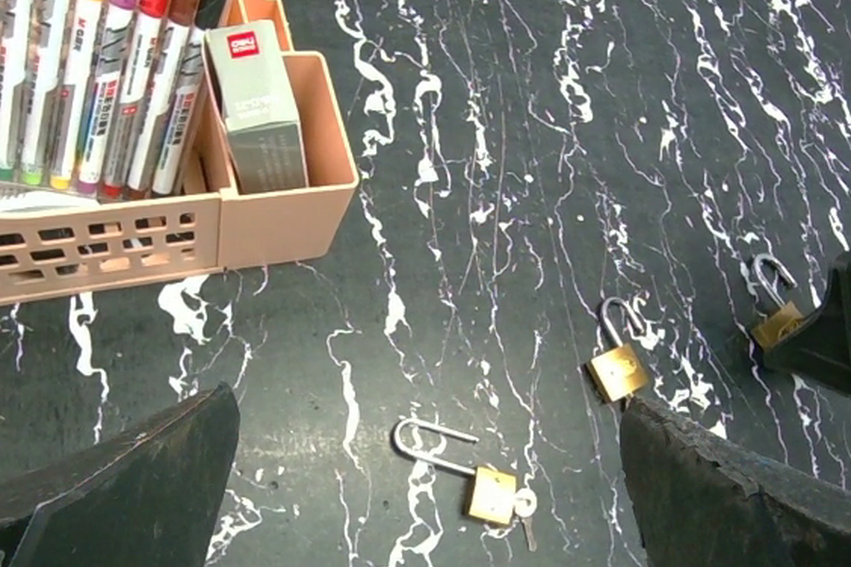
If we only count the gripper's forward direction, how far is the key at pixel (526, 504) from the fingertips? I need it in mm.
87 millimetres
Left/right offset of the small box at pixel (257, 102) with respect to the end effector? I need it in mm.
74 millimetres to the left
how far is the small box at pixel (257, 102) in front of gripper along the direction its pointing
I need it in mm.
173 millimetres
What's the sideways correction so the jaws line up with the key at pixel (526, 504)? I need it in mm.
60 millimetres to the right
